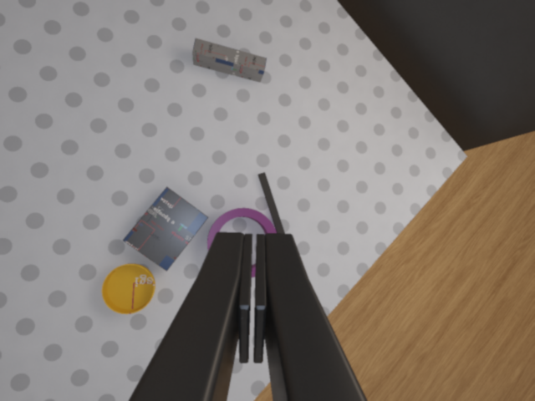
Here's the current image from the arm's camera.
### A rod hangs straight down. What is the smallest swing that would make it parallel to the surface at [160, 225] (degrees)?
90 deg

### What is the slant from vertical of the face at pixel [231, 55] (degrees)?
90 deg

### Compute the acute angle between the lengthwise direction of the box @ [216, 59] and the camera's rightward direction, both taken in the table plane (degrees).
9 deg

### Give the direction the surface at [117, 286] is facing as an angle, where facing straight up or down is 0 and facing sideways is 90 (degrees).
0 deg

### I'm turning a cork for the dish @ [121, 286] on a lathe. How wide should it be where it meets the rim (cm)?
6.2 cm

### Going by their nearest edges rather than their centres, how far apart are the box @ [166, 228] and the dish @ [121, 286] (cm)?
1.3 cm

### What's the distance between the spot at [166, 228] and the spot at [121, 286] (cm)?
9.8 cm

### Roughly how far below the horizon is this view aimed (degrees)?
77 deg

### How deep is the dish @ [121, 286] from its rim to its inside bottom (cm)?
1.3 cm

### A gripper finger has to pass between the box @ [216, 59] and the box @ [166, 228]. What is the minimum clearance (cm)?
19.2 cm

